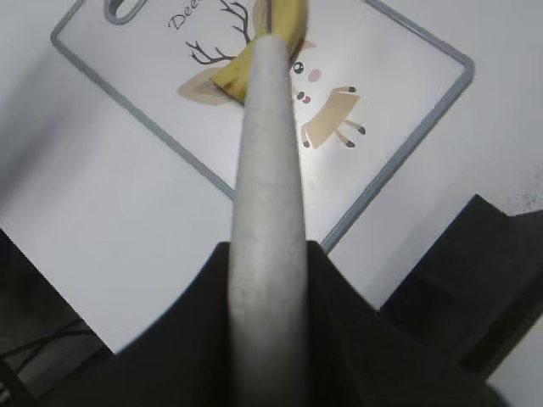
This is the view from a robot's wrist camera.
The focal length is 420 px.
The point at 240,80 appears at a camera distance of 36.6 cm.
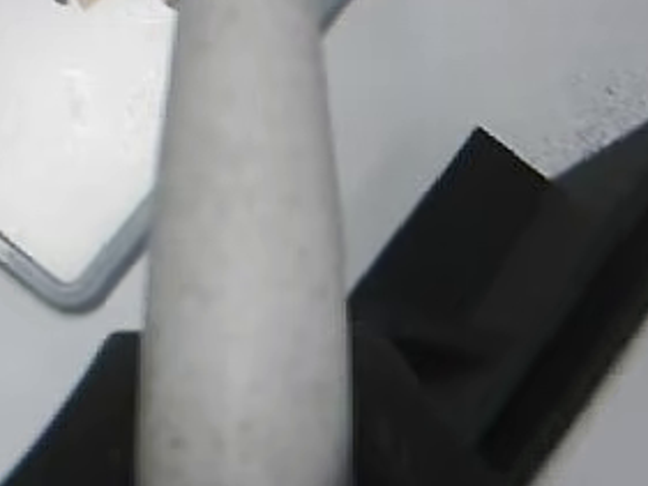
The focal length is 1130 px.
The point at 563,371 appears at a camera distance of 25.8 cm.
